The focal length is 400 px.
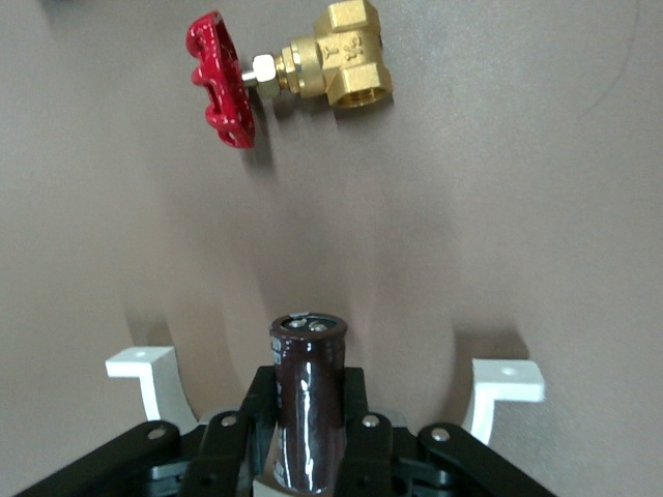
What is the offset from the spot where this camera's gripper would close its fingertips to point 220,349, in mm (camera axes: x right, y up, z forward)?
(-49, 12, 45)

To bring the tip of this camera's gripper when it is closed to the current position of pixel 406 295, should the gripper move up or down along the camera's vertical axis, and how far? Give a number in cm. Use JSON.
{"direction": "up", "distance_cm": 4.3}

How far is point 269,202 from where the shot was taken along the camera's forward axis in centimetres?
19.2

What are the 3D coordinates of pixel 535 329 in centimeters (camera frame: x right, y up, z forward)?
(8.6, -3.3, 17.2)

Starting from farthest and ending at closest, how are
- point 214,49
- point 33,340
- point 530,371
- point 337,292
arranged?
point 33,340 > point 337,292 > point 530,371 > point 214,49

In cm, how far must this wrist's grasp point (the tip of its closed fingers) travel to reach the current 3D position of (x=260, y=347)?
5.0

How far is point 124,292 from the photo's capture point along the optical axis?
21.8 centimetres

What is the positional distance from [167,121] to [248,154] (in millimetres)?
46

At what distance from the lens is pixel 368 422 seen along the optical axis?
11.7 cm

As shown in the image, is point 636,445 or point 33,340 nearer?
point 636,445

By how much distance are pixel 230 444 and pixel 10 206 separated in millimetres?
215

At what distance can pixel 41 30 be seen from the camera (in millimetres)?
208

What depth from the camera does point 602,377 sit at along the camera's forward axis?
169 mm

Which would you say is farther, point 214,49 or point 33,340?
point 33,340

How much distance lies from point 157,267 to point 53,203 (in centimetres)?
7.3

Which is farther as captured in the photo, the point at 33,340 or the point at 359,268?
the point at 33,340

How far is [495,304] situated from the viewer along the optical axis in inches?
6.89

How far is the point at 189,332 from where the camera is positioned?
0.695 ft

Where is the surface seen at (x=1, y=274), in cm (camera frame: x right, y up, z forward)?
(-19.8, -1.3, 23.6)

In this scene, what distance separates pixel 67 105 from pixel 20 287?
110 millimetres

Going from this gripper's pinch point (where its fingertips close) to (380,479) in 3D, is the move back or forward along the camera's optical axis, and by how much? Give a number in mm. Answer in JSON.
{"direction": "back", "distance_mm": 78}

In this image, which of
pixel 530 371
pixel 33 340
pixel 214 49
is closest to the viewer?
pixel 214 49

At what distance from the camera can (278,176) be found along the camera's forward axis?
18.9 cm

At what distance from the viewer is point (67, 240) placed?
222mm

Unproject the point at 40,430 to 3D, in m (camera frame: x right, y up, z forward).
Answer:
(-0.181, -0.109, 0.246)

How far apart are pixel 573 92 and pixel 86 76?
0.230m

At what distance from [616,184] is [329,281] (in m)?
0.126
